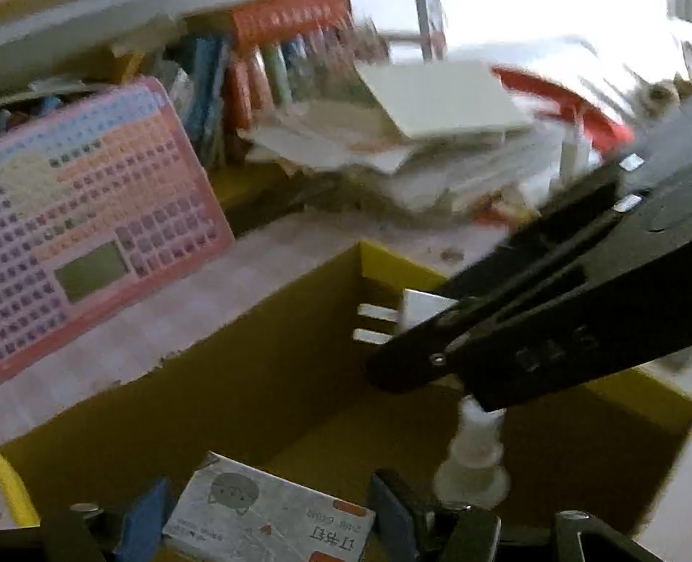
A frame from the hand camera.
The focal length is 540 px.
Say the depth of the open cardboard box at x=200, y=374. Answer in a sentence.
The camera sees the open cardboard box at x=200, y=374 at a depth of 0.270 metres.
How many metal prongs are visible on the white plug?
Two prongs
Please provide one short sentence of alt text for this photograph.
Black robotic grippers hold a white plug and a small printed box over an open box on a cluttered table.
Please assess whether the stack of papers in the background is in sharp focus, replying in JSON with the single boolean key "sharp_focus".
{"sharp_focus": false}
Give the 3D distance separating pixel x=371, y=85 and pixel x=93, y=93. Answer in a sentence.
The vector from pixel x=371, y=85 to pixel x=93, y=93 has a length of 0.300 metres.
